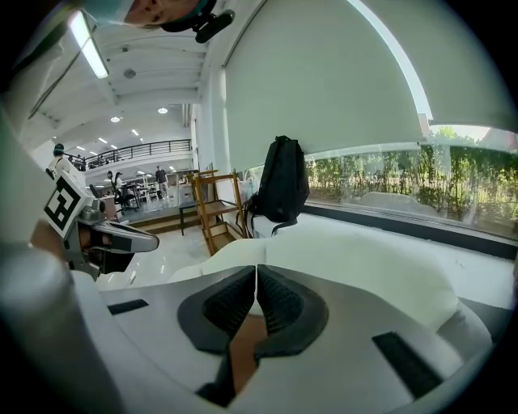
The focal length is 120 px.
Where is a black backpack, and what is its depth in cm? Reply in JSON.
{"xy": [283, 190], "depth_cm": 61.1}
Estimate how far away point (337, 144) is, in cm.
45.8
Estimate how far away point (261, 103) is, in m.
0.81
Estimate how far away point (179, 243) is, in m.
1.30
